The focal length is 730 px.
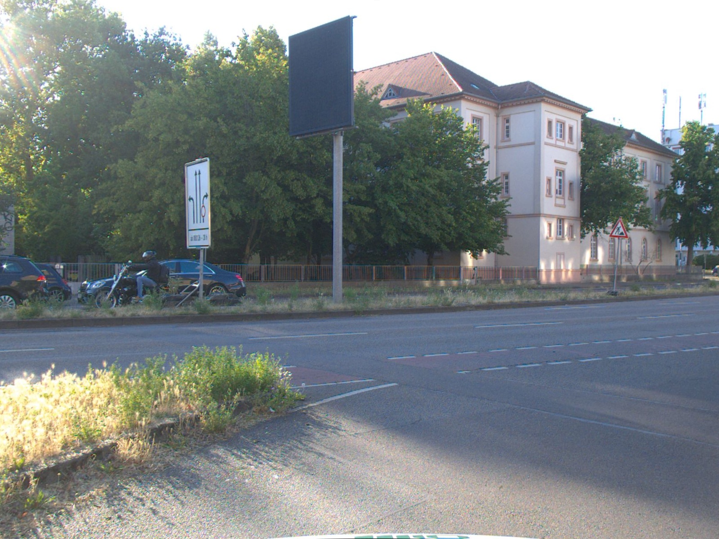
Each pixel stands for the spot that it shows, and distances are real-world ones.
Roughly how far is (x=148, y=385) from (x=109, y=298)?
1309cm

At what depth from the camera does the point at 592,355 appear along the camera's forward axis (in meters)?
11.9

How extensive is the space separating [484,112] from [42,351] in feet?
149

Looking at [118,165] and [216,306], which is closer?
[216,306]

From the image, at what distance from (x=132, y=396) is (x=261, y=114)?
102 ft

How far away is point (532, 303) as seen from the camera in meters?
23.4

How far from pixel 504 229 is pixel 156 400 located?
42.7 meters

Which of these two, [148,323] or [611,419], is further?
[148,323]

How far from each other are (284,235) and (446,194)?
9217 millimetres

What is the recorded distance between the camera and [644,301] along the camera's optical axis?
26320 millimetres

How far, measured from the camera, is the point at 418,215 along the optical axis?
38.3 m

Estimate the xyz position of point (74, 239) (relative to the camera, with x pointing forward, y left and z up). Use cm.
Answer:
(3937, 1534, 153)

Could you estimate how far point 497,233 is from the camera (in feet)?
149

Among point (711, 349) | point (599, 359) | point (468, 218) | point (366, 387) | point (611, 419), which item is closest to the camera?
point (611, 419)

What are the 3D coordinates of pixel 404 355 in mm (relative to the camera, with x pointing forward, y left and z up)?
(11706, -722, -1325)

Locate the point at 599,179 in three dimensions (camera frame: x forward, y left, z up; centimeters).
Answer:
(5335, -1778, 635)

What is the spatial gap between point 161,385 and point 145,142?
32.9 meters

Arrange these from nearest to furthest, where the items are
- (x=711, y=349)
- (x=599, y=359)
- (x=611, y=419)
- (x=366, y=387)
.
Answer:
(x=611, y=419) < (x=366, y=387) < (x=599, y=359) < (x=711, y=349)

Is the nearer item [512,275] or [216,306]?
[216,306]

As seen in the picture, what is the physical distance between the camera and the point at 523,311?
2119cm

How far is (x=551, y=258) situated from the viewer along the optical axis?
52656 millimetres

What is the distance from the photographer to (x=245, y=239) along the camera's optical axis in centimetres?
4208

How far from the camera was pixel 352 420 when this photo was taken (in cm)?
727
